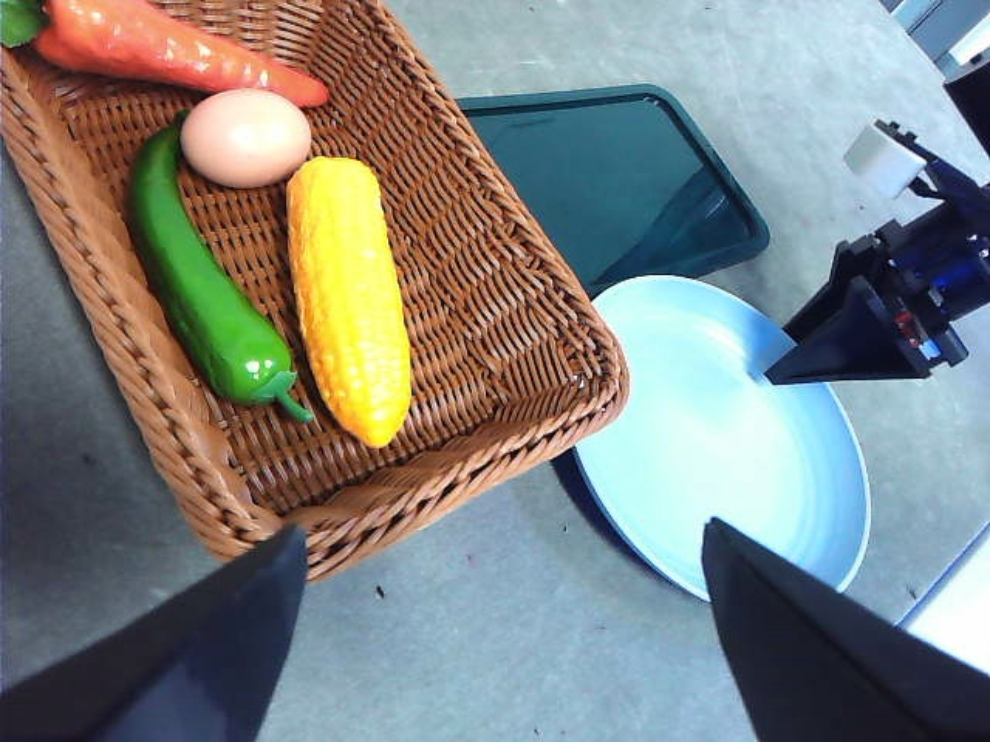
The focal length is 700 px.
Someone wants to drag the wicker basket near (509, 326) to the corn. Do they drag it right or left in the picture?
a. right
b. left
b
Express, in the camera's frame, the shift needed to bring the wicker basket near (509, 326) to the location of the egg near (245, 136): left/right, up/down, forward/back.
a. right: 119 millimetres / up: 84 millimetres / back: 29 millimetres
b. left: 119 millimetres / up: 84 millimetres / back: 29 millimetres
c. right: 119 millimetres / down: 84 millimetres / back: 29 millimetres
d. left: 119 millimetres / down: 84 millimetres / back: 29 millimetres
b
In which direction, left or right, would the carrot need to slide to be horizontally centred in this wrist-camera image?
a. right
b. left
a
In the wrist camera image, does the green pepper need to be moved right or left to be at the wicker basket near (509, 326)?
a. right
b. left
a
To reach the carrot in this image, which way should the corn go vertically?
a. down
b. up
b
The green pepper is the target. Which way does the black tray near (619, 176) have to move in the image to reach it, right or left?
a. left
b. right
a
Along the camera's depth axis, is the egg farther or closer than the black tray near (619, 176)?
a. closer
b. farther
a
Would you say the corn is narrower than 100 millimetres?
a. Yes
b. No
a
